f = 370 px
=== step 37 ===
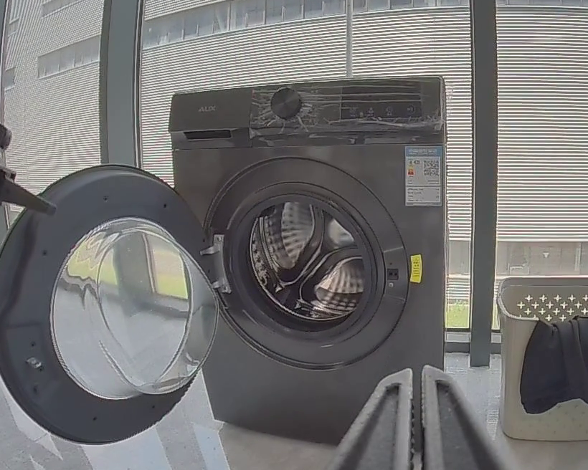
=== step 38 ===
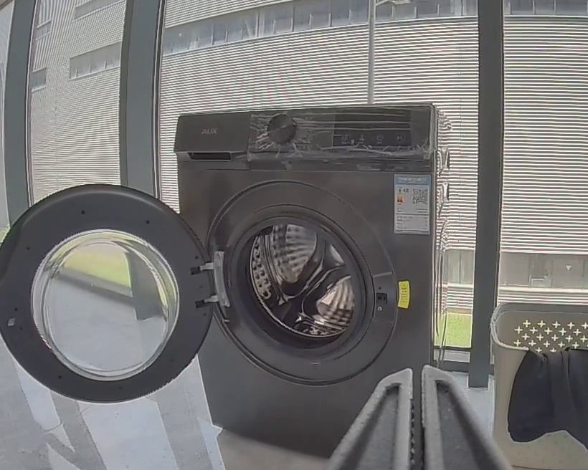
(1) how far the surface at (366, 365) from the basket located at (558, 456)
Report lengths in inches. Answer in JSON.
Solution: {"result_in": 20.0}
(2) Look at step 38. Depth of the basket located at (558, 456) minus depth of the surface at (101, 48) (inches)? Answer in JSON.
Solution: {"result_in": -45.2}
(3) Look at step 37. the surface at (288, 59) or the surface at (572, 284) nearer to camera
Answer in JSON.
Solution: {"result": "surface at (572, 284)"}
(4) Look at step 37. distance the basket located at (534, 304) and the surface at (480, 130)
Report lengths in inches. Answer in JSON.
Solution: {"result_in": 20.2}
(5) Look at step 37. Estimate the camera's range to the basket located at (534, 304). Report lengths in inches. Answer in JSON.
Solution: {"result_in": 33.9}
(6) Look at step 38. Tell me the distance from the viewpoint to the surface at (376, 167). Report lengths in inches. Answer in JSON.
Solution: {"result_in": 26.0}
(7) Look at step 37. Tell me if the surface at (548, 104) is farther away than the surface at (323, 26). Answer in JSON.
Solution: {"result": false}
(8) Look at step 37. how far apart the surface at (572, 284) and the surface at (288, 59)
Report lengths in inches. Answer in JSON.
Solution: {"result_in": 46.5}
